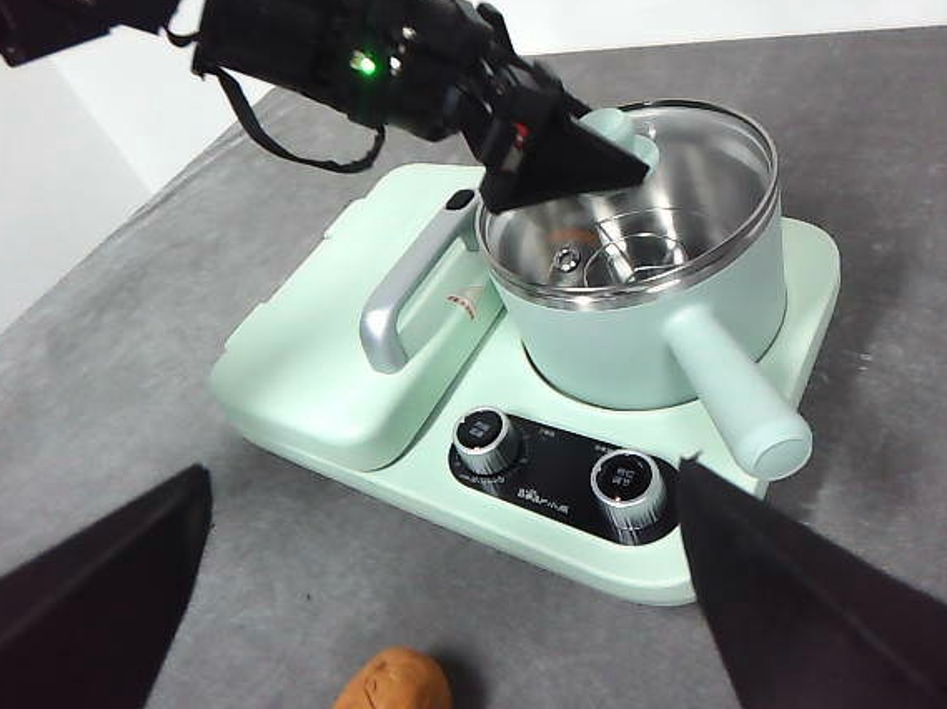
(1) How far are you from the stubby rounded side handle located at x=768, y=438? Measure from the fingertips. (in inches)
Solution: about 8.4 inches
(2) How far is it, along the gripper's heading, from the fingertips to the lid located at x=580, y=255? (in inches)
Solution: about 11.6 inches
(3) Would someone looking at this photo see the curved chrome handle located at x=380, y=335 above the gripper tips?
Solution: yes
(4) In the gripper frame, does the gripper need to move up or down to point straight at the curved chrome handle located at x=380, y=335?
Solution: down
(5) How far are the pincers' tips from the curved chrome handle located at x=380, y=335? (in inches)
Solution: about 12.3 inches
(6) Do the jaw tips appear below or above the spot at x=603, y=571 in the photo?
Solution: above
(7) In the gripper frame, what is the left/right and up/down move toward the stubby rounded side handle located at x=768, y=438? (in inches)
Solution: 5.0 inches to the right, 3.2 inches down
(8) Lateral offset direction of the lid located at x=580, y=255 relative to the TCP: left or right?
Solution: right
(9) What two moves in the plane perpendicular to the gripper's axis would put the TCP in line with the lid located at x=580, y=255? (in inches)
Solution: 3.0 inches to the right, 2.1 inches down
